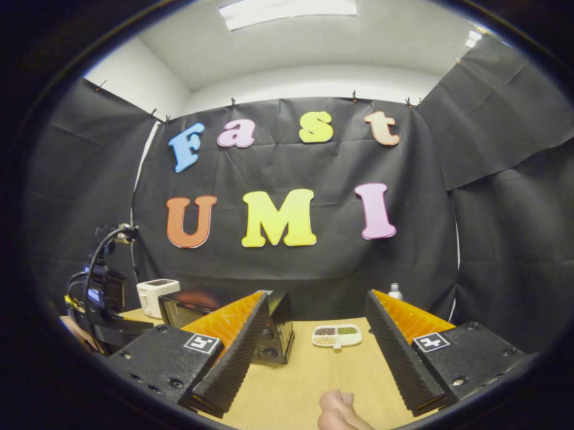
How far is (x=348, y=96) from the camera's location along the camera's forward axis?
1079mm

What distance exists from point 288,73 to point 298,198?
71.46 inches

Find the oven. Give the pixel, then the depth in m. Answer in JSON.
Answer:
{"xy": [272, 340], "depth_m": 0.355}

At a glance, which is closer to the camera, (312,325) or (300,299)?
(312,325)

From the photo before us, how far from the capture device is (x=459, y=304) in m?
0.577

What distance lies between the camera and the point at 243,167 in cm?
100.6

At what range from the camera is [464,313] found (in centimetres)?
51.6

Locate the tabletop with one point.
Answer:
(312, 378)

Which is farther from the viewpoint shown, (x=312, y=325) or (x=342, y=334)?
(x=312, y=325)

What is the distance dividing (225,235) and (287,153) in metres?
0.574

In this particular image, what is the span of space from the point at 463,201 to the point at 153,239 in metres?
1.688

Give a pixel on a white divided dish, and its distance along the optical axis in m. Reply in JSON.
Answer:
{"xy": [337, 335], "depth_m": 0.502}

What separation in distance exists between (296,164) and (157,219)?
90.2 cm

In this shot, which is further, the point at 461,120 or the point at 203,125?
the point at 203,125

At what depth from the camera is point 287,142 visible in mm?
1020

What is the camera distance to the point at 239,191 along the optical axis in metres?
0.982

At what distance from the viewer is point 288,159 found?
99.3 centimetres

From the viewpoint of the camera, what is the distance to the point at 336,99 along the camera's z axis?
1.058 metres

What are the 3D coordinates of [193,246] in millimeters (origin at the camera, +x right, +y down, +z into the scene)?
(-499, 183, 946)

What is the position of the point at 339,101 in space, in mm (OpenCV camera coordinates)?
(311, -849, 1053)

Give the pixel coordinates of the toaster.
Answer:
(153,294)
